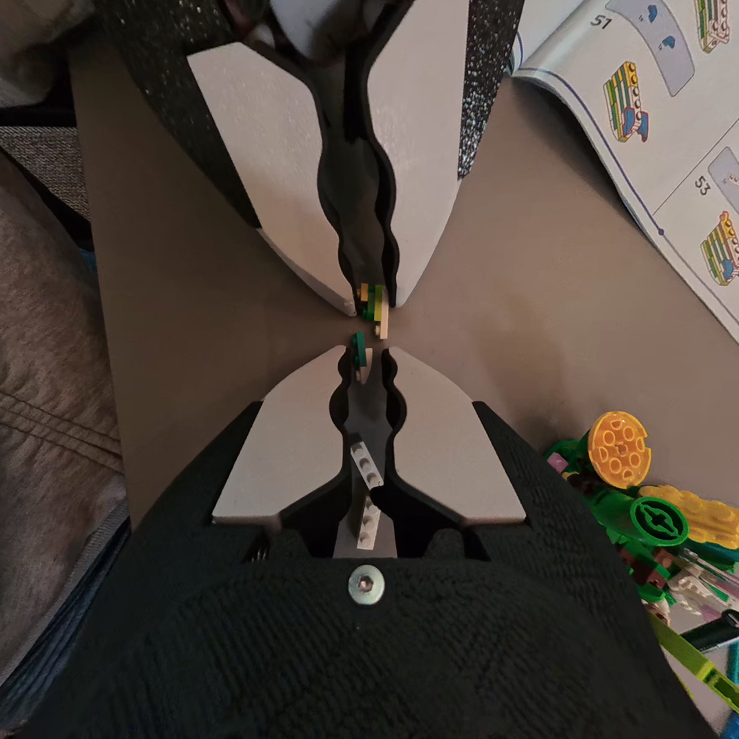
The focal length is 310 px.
Q1. For this image, determine the depth of the point at (206, 356). (in centimetres)
A1. approximately 14.2cm

Q2. How far apart, point to point, are the point at (543, 495) and the point at (206, 356)? (in centimetres)
A2. approximately 13.8cm

Q3. Which is farther away in this picture, the point at (399, 374) or the point at (20, 422)?
A3. the point at (20, 422)

Q4. From where the camera sits, does the point at (543, 495) lie nearer than the point at (155, 239)? True or false?
A4. true

Q5. The point at (307, 454) closer than 10cm to the lens? True or false?
A5. true

Q6. Compute the depth of the point at (405, 47) in camera coordinates. (in centimetres)
A6. approximately 7.5cm

